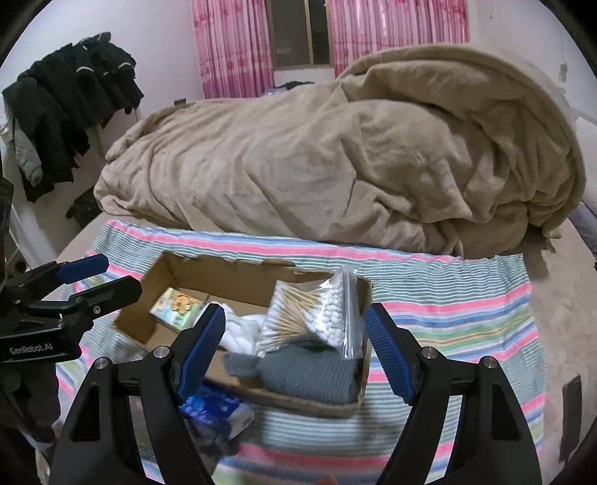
Operator: need distance the blue packet at (216, 405) to the striped cloth at (448, 310)
Robot: 10.9 in
Operator: State how much farther from the camera the striped cloth at (448, 310) is than the blue packet at (216, 405).
Robot: 3.8 in
Operator: Estimate how far from the lens the white cloth at (241, 330) is.
Robot: 8.2 in
Operator: Measured from the camera, is pixel (310, 381) farther than the big tan blanket at (336, 160)? Write 1 for yes and 0 for no.
Robot: 0
